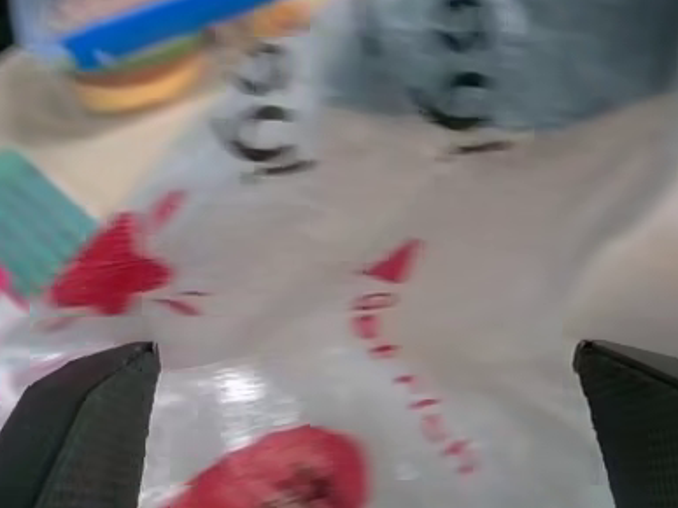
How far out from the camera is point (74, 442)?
0.07 m

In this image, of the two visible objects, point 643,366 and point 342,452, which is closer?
point 643,366

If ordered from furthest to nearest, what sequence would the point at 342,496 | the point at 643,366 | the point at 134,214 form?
the point at 134,214 > the point at 342,496 > the point at 643,366

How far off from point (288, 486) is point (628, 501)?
17.0cm

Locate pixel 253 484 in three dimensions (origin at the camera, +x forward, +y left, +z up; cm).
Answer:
(24.5, 3.1, -8.3)

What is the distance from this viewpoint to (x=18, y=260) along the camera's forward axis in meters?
0.33

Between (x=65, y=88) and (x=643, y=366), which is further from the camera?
(x=65, y=88)

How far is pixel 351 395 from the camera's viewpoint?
25.9cm

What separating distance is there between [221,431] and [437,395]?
0.08 metres

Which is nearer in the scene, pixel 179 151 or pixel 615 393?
pixel 615 393

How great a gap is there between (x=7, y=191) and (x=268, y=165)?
0.480 feet

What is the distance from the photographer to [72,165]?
0.40m

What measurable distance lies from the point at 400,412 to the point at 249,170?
6.37 inches

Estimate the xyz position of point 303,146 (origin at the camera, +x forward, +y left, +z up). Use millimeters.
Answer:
(360, 18, 55)

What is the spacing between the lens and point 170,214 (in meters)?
0.35

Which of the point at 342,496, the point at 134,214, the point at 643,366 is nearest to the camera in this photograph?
the point at 643,366

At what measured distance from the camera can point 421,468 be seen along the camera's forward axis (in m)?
0.23

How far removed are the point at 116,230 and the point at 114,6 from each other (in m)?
0.13

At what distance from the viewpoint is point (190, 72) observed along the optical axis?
42.8 centimetres

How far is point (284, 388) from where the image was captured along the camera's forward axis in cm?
26.6

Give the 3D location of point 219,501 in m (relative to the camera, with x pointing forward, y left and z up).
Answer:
(0.243, 0.043, -0.089)

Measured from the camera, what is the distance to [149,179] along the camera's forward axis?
373 mm
